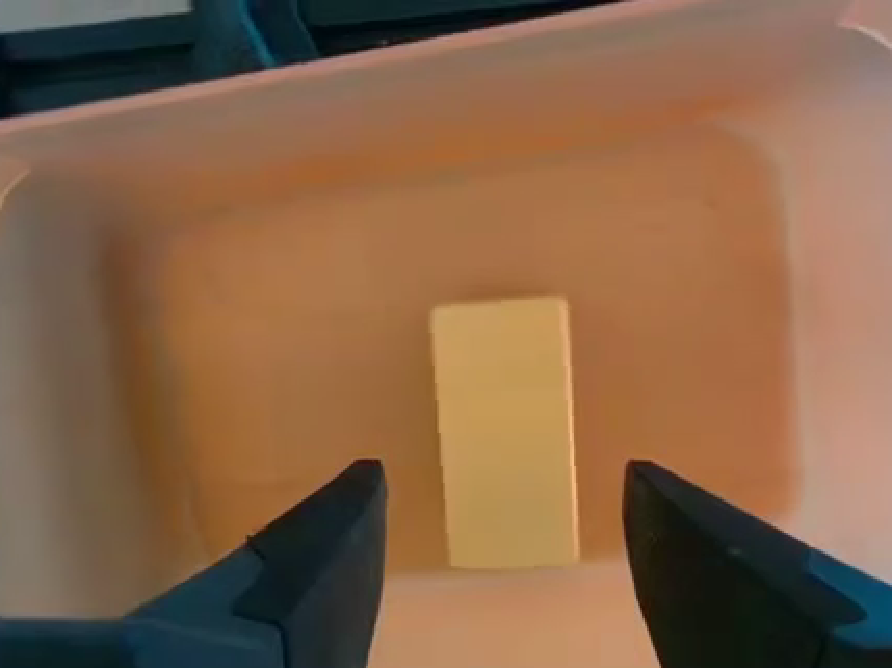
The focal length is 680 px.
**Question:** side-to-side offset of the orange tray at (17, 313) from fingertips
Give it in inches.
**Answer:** 4 left

